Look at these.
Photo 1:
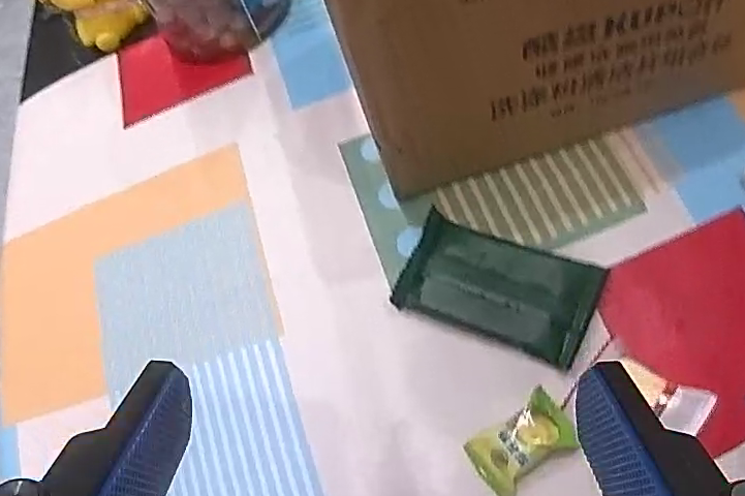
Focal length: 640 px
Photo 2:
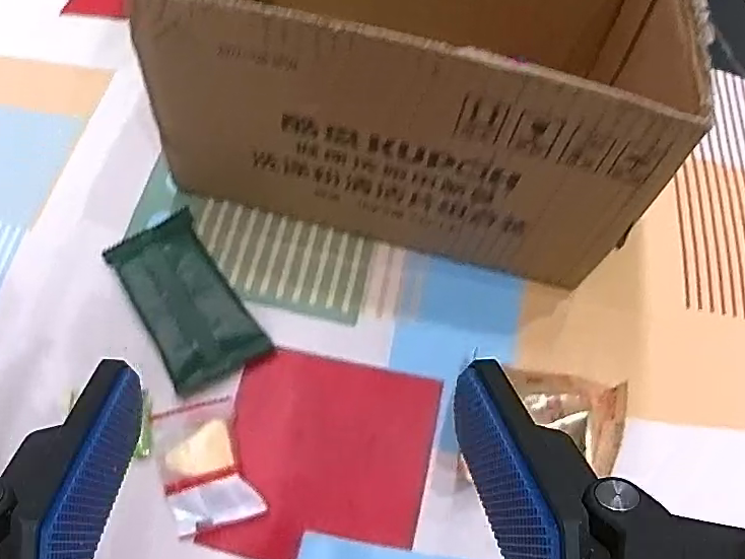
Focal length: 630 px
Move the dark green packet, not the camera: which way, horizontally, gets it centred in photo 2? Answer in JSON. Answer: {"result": "right"}
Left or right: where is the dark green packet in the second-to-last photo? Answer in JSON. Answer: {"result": "right"}
